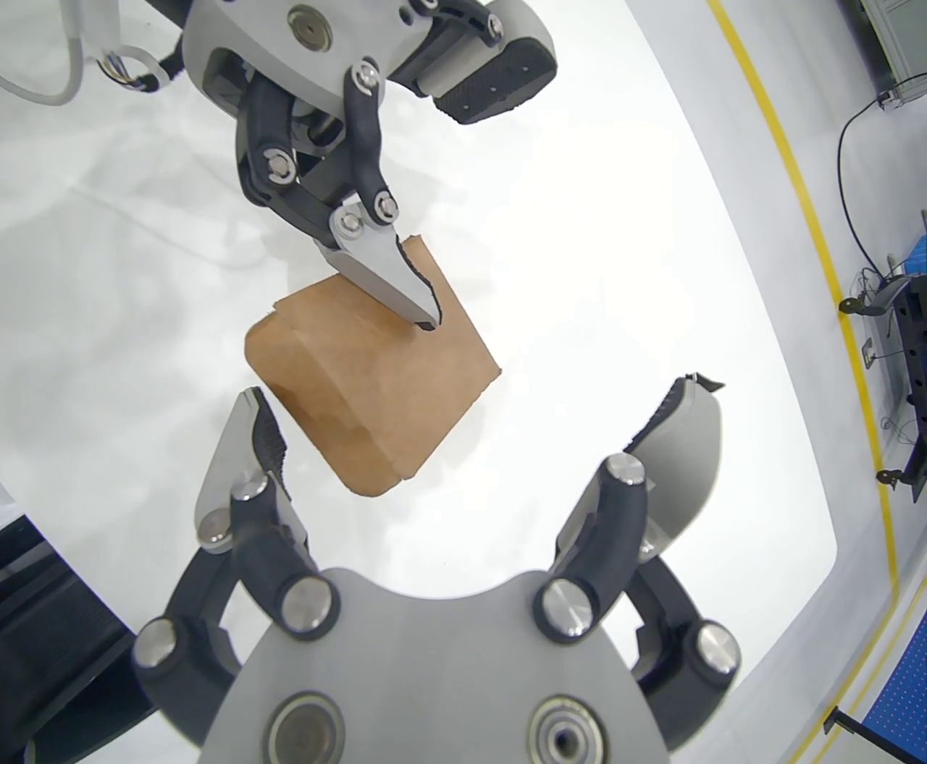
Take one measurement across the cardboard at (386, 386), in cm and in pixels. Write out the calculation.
True size ≈ 8.0 cm
Endpoints: (323, 281), (428, 456)
Size in pixels = √((428 − 323)² + (456 − 281)²) = 204 px
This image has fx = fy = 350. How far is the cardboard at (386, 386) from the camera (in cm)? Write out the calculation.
Distance = focal length × true size ÷ size in pixels = 350 × 8.0 ÷ 204 = 13.7 cm
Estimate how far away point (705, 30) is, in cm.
114.5
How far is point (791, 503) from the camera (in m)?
0.377
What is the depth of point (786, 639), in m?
1.372
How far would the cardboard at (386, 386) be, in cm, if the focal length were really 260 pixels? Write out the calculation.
Distance = focal length × true size ÷ size in pixels = 260 × 8.0 ÷ 204 = 10.2 cm
